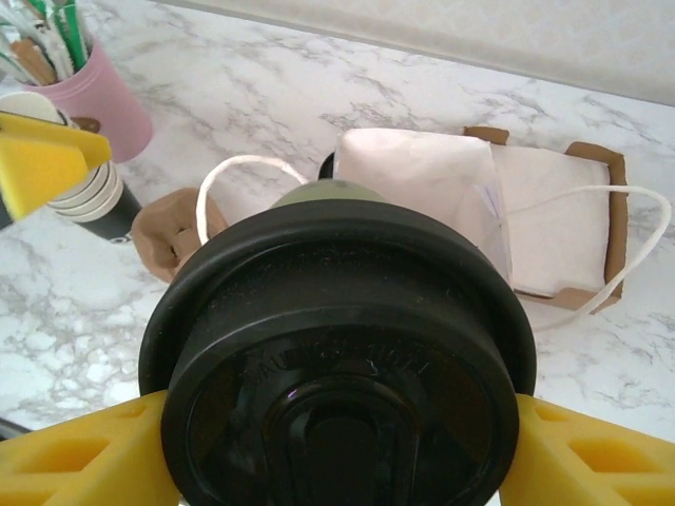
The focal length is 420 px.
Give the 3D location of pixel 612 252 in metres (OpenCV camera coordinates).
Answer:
(0.336, -0.005, 0.502)

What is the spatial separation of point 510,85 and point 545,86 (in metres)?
0.054

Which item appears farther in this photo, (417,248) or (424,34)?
(424,34)

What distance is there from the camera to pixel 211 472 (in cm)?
8.2

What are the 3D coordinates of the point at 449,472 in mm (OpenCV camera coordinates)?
(23, 45, 86)

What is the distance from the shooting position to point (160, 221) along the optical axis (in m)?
0.515

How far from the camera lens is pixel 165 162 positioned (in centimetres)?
62.3

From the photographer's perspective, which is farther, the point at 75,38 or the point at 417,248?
the point at 75,38

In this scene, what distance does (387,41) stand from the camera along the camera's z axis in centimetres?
70.1

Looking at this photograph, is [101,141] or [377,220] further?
[101,141]

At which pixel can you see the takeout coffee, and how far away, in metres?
[338, 358], 0.074 metres

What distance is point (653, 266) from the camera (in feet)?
1.743

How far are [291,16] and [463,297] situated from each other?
78.3 cm

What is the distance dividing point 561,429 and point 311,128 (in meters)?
0.612

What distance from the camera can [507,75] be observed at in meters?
0.661

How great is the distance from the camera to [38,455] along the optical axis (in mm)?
68

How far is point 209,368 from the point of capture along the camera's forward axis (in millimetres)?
71
